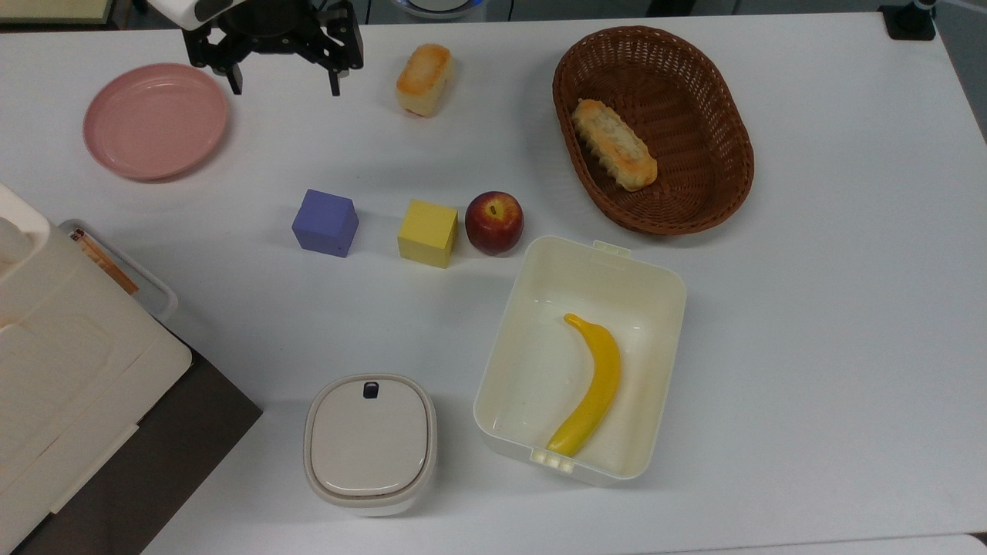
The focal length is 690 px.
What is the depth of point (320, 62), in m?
0.621
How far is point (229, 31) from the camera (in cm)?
58.4
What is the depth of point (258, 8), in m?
0.527
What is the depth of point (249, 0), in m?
0.518
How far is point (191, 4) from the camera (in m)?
0.469
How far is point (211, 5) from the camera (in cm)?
48.3
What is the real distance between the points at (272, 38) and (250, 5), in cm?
7.3
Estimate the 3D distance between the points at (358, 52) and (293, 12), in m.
0.094
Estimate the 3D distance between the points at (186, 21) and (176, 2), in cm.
1.4
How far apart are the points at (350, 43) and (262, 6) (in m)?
0.095
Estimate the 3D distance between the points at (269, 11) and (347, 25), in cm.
7.6
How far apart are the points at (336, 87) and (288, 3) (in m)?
0.132
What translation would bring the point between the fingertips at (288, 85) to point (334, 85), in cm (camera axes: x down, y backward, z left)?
0.3, 1.5, -4.9
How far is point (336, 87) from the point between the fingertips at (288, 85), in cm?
5.2
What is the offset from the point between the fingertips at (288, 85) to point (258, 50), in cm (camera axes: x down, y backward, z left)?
-1.2, 6.8, 0.6
